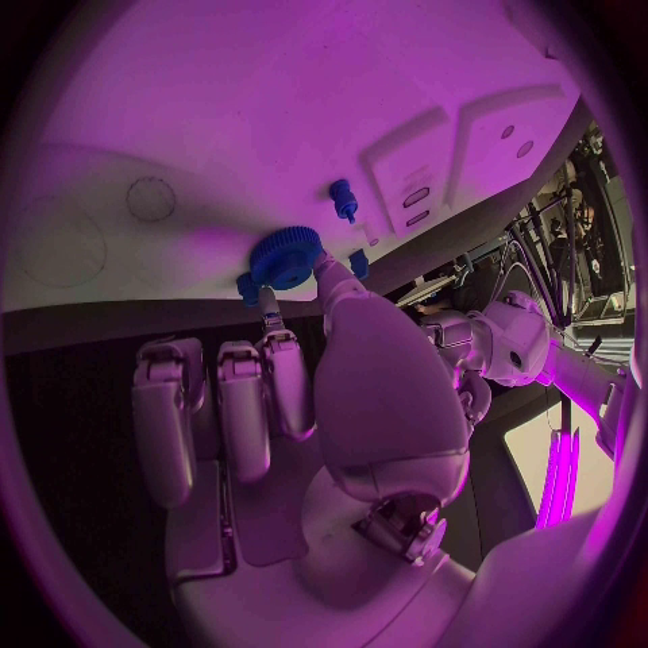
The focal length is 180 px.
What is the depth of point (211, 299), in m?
0.165
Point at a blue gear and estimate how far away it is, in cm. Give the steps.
Location: (284, 259)
Endpoints: (286, 228), (286, 289)
Apparent size = 289 - 228 = 61 px
True size: about 4.5 cm
Distance = focal length * true size / apparent size = 180 * 4.5 / 61 = 13.3 cm
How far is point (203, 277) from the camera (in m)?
0.121
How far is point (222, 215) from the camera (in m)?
0.082
